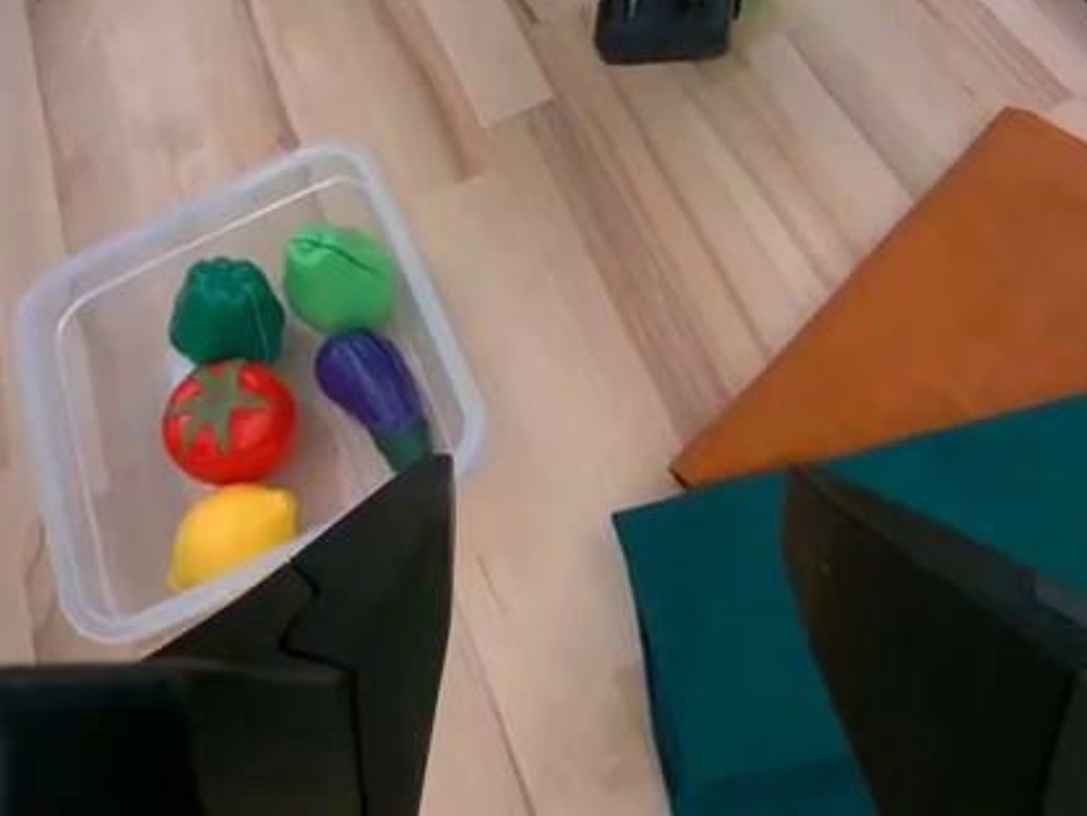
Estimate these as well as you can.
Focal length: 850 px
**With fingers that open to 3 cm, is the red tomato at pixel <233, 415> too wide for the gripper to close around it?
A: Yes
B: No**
A

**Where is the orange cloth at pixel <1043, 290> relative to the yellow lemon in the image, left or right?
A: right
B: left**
A

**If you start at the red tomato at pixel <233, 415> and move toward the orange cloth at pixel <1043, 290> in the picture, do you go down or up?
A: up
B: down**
A

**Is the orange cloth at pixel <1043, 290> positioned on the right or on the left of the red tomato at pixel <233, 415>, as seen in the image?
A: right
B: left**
A

